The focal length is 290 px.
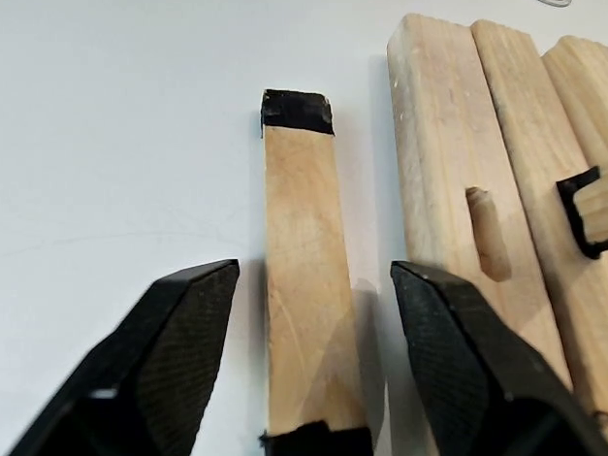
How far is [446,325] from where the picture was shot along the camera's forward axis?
2.44 inches

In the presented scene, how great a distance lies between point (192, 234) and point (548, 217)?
0.132 meters

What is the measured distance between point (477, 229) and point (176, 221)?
0.112 metres

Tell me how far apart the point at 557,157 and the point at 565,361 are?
82 millimetres

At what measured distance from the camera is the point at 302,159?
0.114 m

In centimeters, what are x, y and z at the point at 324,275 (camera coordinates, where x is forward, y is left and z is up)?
(9.7, -0.7, -1.6)

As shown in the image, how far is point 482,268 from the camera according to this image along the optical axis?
104 mm

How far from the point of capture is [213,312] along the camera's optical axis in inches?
3.12

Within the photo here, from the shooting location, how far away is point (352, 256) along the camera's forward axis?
11.7 cm

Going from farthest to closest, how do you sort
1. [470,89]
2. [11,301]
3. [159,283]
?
[470,89]
[11,301]
[159,283]

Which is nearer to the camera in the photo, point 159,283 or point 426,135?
point 159,283

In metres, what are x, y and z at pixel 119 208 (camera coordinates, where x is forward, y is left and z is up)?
(0.111, 0.068, 0.007)

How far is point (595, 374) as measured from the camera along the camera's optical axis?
8.4 centimetres

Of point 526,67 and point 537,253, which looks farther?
point 526,67

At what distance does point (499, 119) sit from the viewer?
0.126 m

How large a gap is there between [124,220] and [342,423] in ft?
0.327

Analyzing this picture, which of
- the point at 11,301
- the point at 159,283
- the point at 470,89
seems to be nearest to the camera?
the point at 159,283

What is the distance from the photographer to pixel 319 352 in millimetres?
84

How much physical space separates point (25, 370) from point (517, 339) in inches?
5.08

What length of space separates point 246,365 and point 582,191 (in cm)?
13.4

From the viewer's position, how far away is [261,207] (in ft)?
0.394

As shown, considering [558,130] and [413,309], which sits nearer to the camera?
[413,309]

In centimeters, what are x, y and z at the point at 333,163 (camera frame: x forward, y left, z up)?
(11.7, -1.1, 2.5)
